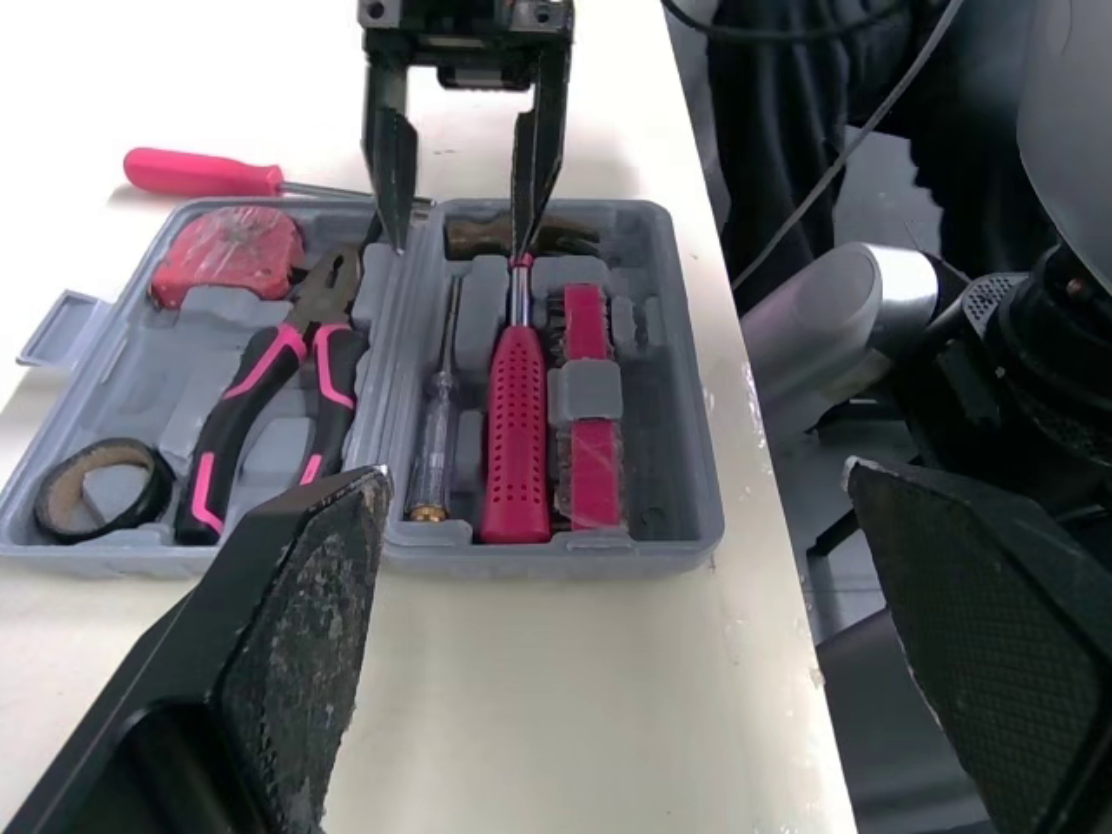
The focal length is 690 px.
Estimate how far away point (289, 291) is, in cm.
30.6
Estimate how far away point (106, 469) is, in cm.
23.9
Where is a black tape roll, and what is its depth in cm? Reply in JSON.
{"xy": [59, 494], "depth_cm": 23.2}
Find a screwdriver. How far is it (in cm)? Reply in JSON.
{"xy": [515, 520], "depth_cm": 22.5}
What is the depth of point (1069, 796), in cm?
6.2
